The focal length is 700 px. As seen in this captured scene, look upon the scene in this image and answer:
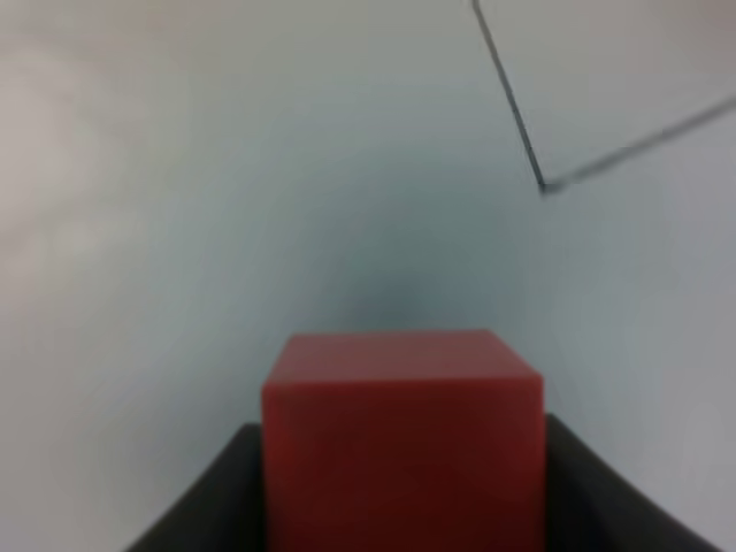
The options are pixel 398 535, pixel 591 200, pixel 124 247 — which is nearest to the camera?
pixel 398 535

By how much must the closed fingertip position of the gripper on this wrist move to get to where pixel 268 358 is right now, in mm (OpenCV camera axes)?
(-36, -3, 112)

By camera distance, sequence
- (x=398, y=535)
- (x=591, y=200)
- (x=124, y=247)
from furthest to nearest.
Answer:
1. (x=591, y=200)
2. (x=124, y=247)
3. (x=398, y=535)

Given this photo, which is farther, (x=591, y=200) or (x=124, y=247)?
(x=591, y=200)

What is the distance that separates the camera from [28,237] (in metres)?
0.209

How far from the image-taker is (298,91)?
0.226m

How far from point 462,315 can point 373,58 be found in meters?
0.094

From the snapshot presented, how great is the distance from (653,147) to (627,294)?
56 millimetres

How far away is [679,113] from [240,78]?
164mm

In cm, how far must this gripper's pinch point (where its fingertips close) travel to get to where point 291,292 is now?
11.8

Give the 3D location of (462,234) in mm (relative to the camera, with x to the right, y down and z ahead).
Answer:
(33, -15, 248)

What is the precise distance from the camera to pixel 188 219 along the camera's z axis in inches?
8.68

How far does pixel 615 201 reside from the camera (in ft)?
0.867

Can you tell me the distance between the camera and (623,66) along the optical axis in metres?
0.259

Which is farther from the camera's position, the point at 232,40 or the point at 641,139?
the point at 641,139

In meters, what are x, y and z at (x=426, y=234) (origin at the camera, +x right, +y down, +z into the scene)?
(0.019, -0.015, 0.244)

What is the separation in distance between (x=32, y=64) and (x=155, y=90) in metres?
0.034

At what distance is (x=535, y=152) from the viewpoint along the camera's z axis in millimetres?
252

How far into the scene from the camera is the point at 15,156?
0.673ft

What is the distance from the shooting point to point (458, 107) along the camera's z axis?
0.242 metres

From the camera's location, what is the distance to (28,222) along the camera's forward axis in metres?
0.208

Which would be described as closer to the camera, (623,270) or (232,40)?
(232,40)

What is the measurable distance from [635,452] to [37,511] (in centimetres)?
18.2

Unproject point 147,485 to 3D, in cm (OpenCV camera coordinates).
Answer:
(-3.2, 3.0, 10.3)

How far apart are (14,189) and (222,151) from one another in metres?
0.061

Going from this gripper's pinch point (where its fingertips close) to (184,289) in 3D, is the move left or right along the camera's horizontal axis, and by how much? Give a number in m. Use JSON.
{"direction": "left", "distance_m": 0.061}

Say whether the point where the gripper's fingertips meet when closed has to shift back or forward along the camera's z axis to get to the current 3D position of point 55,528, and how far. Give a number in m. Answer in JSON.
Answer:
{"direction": "back", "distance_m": 0.035}
